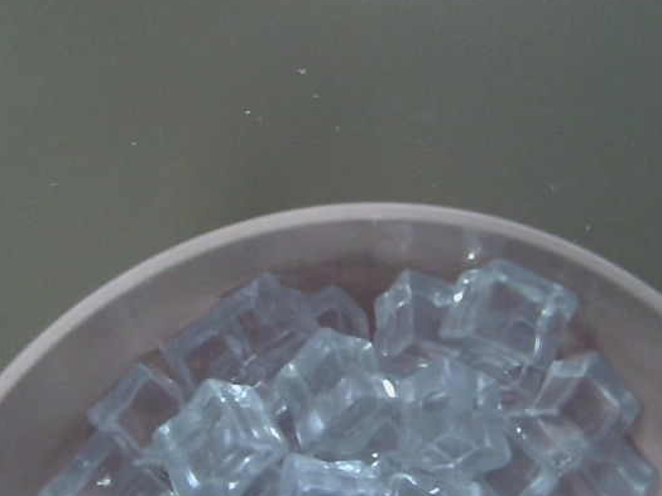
(1) From the camera, how far is the point at [355, 126]?
Solution: 21.8 cm
(2) Which is nearest the camera out of the point at [629, 280] and the point at [315, 14]?
Solution: The point at [629, 280]
(3) Depth estimate for the point at [101, 374], please.
Solution: 13.6 cm
(4) Check which of the point at [109, 236] and the point at [104, 448] is farther from the camera.
Solution: The point at [109, 236]
(5) Could you work out the distance between the point at [104, 448] and the point at [101, 374]?
Solution: 2.5 cm
(6) What's the z-distance of the point at [620, 183] from the camera?
Solution: 22.2 cm
